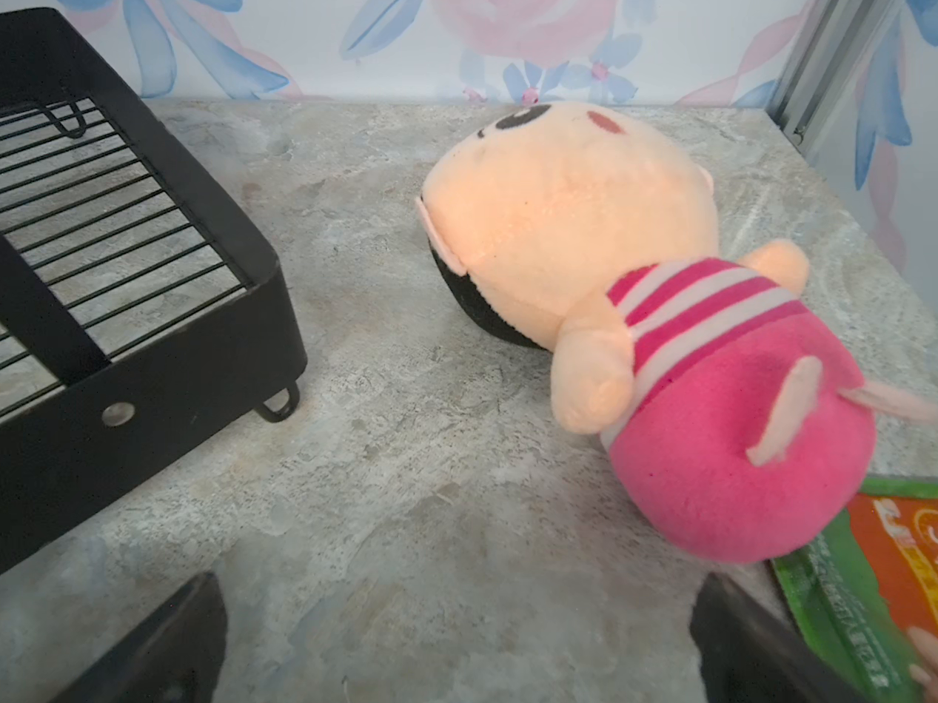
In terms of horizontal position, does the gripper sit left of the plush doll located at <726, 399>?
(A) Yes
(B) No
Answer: A
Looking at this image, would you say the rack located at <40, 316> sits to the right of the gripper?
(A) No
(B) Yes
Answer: A
